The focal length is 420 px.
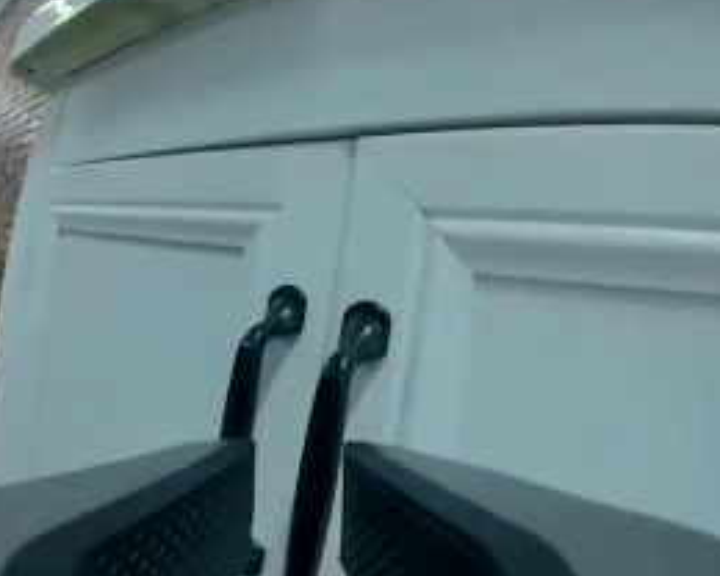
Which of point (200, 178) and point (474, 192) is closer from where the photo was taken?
point (474, 192)

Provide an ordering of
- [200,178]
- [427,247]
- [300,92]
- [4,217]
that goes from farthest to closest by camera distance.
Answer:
[4,217], [200,178], [300,92], [427,247]

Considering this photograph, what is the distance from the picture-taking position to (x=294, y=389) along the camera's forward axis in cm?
14.8

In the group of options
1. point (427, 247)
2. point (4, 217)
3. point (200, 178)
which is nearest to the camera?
point (427, 247)

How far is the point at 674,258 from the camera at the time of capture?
0.329 ft

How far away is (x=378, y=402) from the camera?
0.434 feet

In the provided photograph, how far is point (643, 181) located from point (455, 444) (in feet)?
0.299

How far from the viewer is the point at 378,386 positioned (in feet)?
0.435

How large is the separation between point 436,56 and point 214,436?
0.567 ft

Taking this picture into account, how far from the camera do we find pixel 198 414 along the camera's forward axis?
17.1 centimetres

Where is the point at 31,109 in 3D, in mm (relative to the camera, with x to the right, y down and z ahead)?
(-1509, -814, 1469)

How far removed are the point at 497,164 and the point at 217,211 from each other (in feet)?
0.389

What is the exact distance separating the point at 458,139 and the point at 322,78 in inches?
2.60

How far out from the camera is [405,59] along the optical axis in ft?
0.464

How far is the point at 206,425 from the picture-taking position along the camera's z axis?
6.64 inches

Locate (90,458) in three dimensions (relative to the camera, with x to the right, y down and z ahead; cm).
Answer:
(-15.4, 10.4, 20.8)

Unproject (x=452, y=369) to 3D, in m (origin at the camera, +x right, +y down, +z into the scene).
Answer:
(0.028, 0.024, 0.125)

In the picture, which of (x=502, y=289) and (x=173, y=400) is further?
(x=173, y=400)

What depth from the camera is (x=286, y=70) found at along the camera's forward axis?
0.167 m

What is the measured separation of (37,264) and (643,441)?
0.365 m

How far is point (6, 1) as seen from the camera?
2.215m

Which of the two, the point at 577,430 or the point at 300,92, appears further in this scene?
the point at 300,92

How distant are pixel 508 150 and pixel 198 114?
153 millimetres
